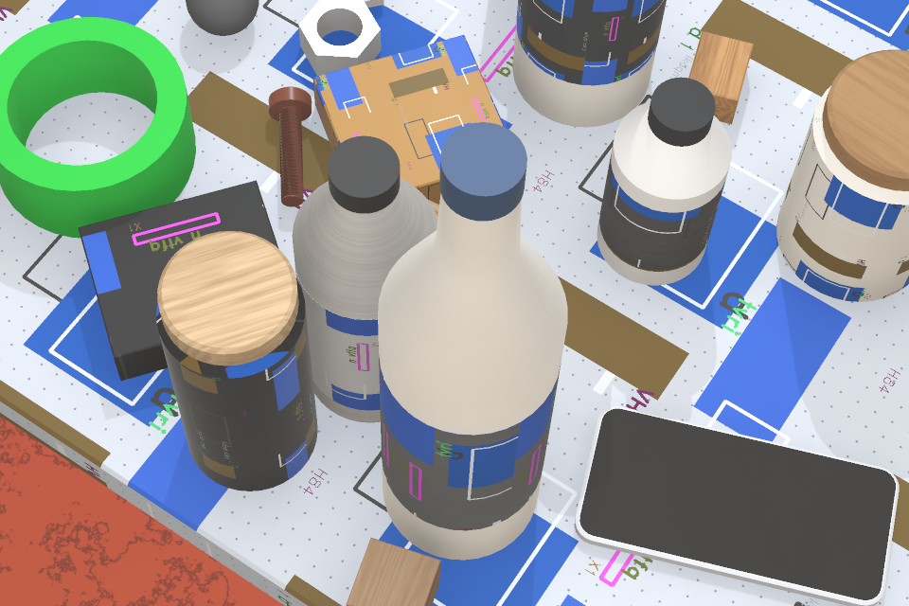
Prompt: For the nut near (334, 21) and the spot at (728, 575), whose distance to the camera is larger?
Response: The nut near (334, 21).

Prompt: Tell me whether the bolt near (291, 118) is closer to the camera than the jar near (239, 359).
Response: No.

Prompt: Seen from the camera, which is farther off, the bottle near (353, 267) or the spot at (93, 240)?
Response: The spot at (93, 240).

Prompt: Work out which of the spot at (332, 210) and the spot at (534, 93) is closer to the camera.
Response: The spot at (332, 210).

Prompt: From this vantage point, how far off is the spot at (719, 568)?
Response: Approximately 0.886 m.

